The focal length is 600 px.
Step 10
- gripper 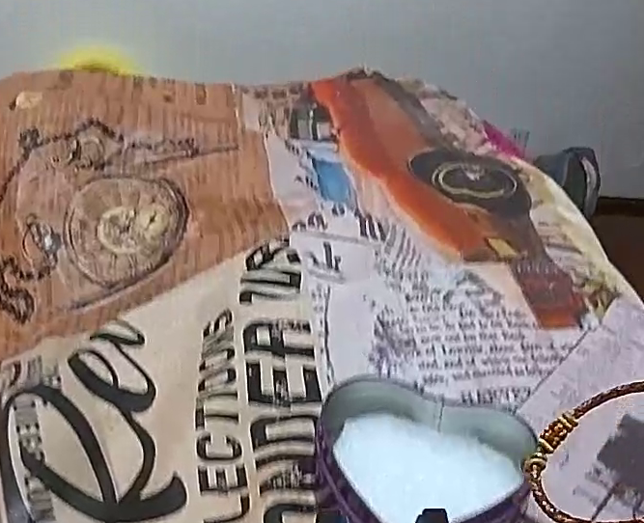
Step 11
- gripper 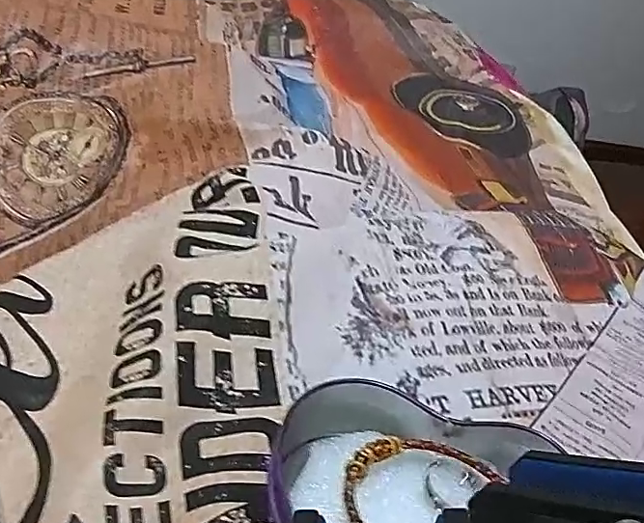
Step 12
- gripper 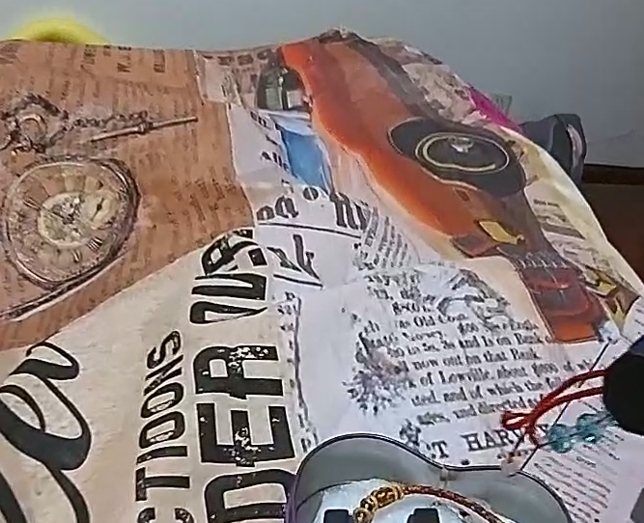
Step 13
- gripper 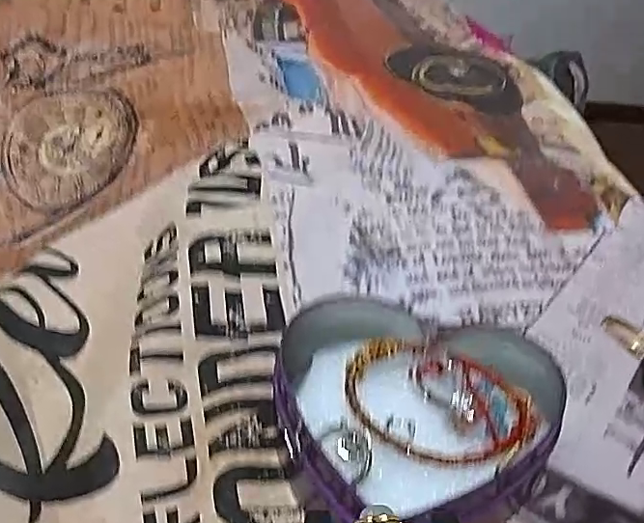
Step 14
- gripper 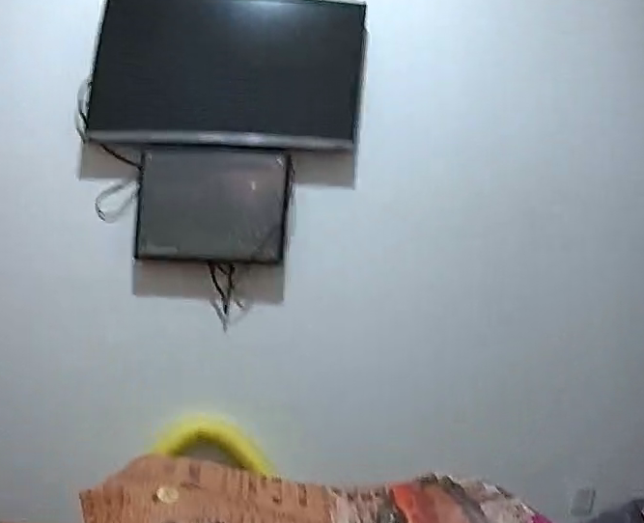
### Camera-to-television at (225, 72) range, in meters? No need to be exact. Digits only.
1.52

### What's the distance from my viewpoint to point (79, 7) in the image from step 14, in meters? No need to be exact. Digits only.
1.54

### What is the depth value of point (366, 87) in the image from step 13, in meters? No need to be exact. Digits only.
0.62

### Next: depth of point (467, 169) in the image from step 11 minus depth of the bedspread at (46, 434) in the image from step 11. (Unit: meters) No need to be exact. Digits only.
0.37

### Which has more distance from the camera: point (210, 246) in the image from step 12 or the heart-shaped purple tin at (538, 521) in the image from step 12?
point (210, 246) in the image from step 12

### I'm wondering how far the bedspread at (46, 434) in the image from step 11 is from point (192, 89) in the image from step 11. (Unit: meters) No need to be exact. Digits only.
0.35

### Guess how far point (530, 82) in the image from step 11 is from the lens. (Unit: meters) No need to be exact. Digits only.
1.70

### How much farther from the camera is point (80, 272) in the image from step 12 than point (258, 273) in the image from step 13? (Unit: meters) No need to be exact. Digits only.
0.18

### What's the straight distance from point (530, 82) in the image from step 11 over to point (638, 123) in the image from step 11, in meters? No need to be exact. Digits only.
0.56

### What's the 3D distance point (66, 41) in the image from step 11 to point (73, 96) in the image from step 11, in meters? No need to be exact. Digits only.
0.07

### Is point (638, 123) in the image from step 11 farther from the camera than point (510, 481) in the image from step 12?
yep

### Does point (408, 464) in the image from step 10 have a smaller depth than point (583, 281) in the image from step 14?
yep

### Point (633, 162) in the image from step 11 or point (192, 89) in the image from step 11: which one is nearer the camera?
point (192, 89) in the image from step 11

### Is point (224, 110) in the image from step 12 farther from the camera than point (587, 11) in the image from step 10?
nope

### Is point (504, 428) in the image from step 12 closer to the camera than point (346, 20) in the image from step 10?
yep

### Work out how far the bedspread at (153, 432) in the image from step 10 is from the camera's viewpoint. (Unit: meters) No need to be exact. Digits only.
0.30

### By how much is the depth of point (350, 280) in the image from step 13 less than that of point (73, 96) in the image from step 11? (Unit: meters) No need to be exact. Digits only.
0.20

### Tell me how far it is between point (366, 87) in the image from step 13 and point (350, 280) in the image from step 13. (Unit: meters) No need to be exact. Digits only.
0.39

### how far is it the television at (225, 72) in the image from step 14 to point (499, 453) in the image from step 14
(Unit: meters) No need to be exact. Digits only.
1.36

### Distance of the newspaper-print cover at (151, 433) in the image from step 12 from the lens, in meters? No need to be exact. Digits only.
0.24

